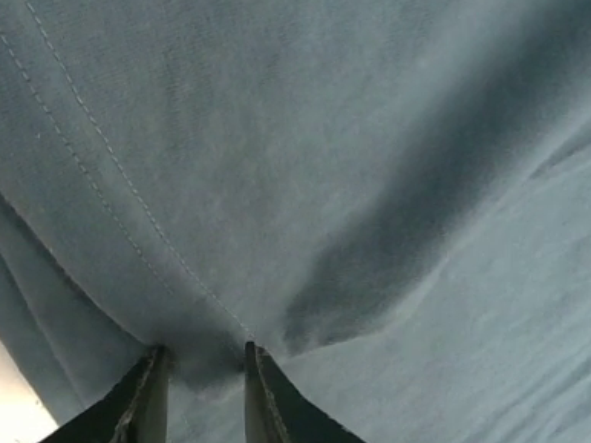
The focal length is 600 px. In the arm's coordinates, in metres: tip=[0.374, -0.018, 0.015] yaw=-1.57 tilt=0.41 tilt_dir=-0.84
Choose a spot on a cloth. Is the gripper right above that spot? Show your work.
Cloth: at (375, 144)
Where the gripper would land: (200, 354)
Error right in the picture: about 0.040 m
Error up in the picture: about 0.051 m
Picture right, in the arm's axes = (cos(yaw), sin(yaw)) = (cos(-1.57), sin(-1.57)) = (0.001, -1.000)
Picture up, in the arm's axes = (-sin(yaw), cos(yaw)) = (1.000, 0.001)
Move = error right * picture right + error up * picture up = 0.040 * (0.001, -1.000) + 0.051 * (1.000, 0.001) = (0.051, -0.040) m
Goal = tip + move = (0.374, -0.018) + (0.051, -0.040) = (0.425, -0.058) m
Distance to move = sqrt(0.051^2 + (-0.040)^2) = 0.065 m
Lined up (within 0.02 m)? 0.065 >= 0.02, so no
